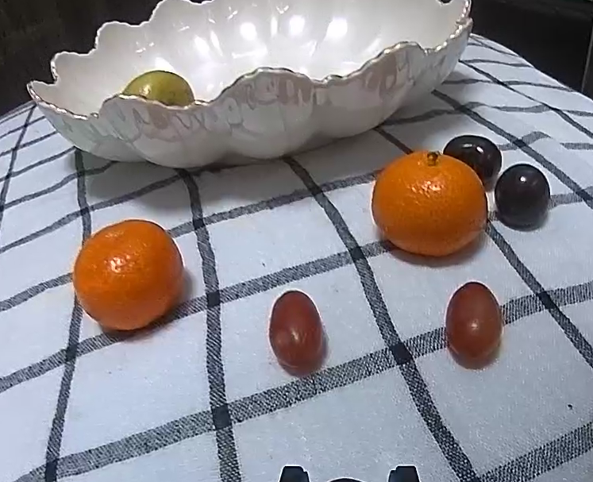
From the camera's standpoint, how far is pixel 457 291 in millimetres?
159

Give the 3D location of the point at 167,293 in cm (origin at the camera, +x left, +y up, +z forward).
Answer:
(4.8, -1.8, 17.9)

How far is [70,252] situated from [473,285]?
19.3cm

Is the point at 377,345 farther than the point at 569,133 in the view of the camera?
No

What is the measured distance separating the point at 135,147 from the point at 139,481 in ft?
0.503

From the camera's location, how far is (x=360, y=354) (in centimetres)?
15.8

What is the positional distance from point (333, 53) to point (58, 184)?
9.06 inches

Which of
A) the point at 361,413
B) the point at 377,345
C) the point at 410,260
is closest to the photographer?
the point at 361,413

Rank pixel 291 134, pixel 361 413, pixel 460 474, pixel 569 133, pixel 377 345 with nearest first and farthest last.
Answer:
pixel 460 474 → pixel 361 413 → pixel 377 345 → pixel 291 134 → pixel 569 133

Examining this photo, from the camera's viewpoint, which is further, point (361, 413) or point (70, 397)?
point (70, 397)

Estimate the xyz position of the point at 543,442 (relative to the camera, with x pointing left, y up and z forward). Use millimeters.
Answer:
(-73, -57, 122)

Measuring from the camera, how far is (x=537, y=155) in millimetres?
241

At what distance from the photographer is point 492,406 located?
0.134m

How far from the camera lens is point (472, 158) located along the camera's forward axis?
21.8 cm

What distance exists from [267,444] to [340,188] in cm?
13.9

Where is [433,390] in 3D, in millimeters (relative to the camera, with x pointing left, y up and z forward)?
(-43, -46, 143)

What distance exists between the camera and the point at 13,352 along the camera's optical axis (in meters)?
0.185

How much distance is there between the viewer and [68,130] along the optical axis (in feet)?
0.776

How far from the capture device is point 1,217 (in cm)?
27.9

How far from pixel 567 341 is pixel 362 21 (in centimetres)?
31.5

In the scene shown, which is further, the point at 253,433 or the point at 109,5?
the point at 109,5

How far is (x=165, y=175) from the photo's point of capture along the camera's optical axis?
0.913 ft

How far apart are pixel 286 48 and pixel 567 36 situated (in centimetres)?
34.2
